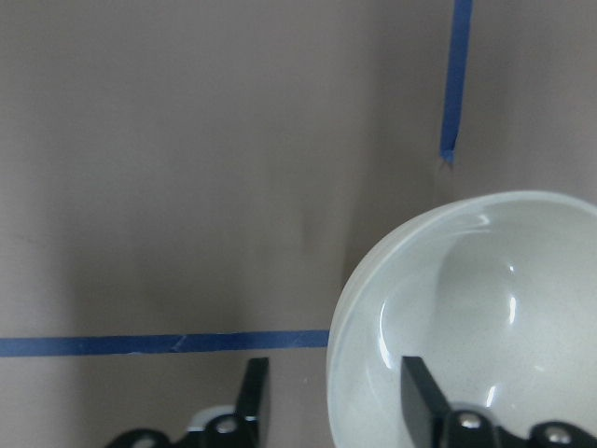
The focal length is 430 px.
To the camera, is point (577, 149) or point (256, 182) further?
point (577, 149)

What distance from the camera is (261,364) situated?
0.489 ft

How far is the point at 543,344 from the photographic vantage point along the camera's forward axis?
0.23m

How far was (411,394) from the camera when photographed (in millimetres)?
138

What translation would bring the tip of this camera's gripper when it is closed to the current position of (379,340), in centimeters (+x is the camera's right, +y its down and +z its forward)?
(2.9, 0.3, 7.0)

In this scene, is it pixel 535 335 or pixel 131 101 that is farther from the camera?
pixel 535 335

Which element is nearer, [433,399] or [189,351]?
[433,399]

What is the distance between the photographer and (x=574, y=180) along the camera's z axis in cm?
24.2

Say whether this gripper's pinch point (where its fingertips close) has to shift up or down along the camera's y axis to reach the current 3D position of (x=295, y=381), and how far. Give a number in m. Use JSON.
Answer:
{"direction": "down", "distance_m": 0.029}

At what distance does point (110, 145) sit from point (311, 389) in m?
0.17

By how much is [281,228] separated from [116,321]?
0.316 ft

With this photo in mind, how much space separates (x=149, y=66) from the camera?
0.656 ft

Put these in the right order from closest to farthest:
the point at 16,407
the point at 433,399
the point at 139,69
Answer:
the point at 433,399
the point at 139,69
the point at 16,407

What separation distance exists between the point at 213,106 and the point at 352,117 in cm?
6.9

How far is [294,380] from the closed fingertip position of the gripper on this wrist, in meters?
0.09

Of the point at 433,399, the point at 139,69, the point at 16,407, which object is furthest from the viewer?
the point at 16,407

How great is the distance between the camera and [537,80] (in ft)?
0.75

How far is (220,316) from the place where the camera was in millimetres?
227

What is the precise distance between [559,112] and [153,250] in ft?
0.74

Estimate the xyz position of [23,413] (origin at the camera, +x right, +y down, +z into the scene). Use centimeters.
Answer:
(-14.3, 9.7, 22.2)

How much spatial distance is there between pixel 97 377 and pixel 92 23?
0.17m

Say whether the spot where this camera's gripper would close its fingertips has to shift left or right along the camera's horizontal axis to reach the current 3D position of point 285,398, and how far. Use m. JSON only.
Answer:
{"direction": "left", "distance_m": 0.021}

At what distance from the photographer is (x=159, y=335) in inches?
8.82

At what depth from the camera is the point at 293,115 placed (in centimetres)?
21.3

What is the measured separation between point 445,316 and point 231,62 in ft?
0.57

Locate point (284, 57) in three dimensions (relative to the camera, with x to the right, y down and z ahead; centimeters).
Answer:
(-0.8, -8.1, 20.8)

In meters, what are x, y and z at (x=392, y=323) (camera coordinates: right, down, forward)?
(0.049, 0.052, 0.231)
